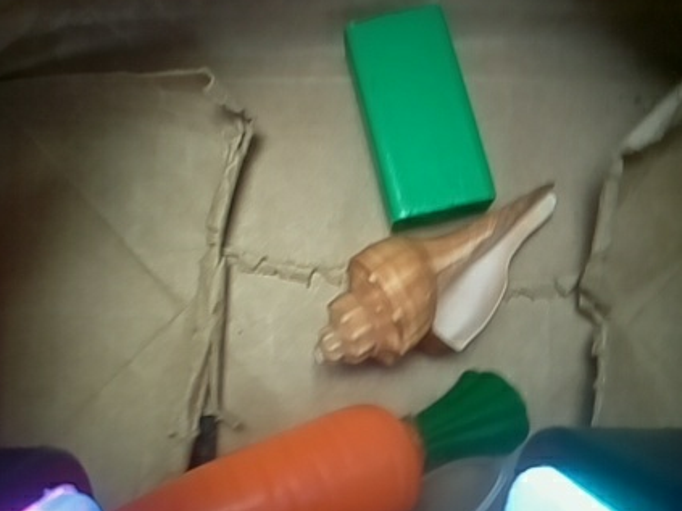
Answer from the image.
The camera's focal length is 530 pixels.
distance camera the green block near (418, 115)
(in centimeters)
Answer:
Around 15.6 cm.
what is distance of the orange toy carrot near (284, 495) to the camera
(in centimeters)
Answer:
Approximately 11.1 cm.
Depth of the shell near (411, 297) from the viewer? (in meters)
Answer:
The depth is 0.129 m.
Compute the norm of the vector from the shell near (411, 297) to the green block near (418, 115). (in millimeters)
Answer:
56 mm
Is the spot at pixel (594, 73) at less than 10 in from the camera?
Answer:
Yes.
